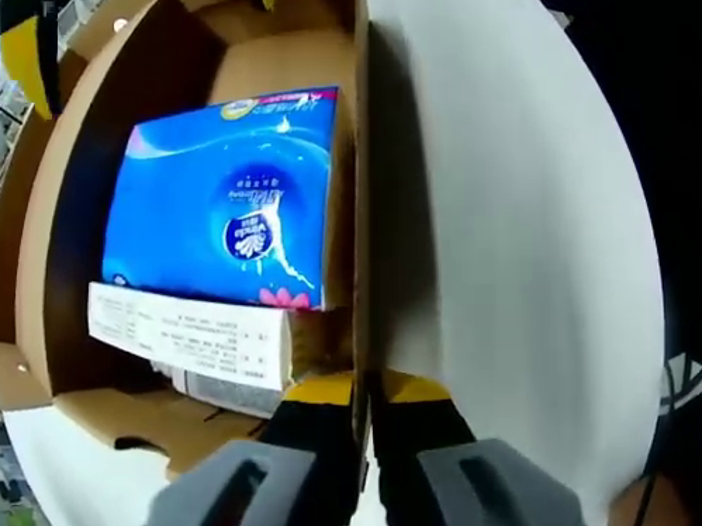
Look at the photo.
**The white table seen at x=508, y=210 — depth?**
around 0.154m

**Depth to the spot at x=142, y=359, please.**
around 0.145m

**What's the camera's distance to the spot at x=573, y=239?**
around 0.145m

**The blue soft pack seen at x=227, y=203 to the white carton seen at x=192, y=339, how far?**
around 0.054m

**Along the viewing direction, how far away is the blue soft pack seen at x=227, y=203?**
around 0.108m

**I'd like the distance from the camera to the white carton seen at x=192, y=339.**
around 0.096m

